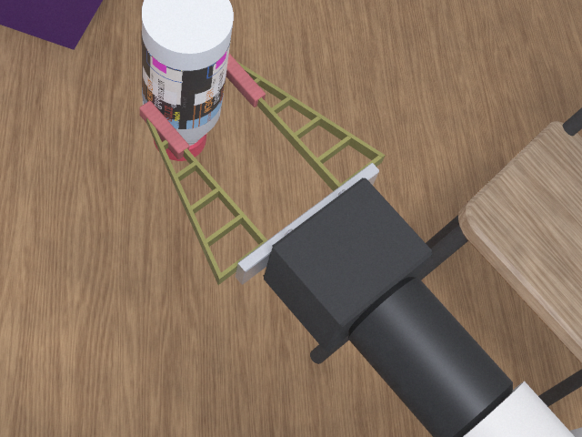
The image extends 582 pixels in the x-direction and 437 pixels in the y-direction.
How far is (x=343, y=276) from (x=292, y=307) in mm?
42

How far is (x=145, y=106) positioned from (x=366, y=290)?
0.481ft

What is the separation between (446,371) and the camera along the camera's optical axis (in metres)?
0.482

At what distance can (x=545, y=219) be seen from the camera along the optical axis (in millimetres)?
1678

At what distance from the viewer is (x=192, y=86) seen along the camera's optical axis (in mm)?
512

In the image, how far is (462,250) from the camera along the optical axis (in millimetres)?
2278

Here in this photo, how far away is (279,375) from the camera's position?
1833 millimetres

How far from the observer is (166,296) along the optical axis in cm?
179.9

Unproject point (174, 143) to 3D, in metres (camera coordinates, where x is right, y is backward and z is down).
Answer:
(-0.058, -0.529, -0.037)

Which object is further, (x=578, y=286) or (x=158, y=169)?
(x=158, y=169)

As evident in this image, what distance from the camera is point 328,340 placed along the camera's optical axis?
510mm

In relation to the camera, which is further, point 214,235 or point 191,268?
point 191,268

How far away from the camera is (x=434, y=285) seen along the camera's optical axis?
2.170 m

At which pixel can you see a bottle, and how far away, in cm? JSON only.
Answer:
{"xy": [186, 64], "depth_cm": 49.2}

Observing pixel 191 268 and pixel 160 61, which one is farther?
pixel 191 268

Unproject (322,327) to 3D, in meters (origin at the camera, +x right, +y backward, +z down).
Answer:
(0.015, -0.506, 0.052)

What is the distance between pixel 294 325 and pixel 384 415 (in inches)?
8.95

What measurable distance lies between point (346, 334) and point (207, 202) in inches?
3.68
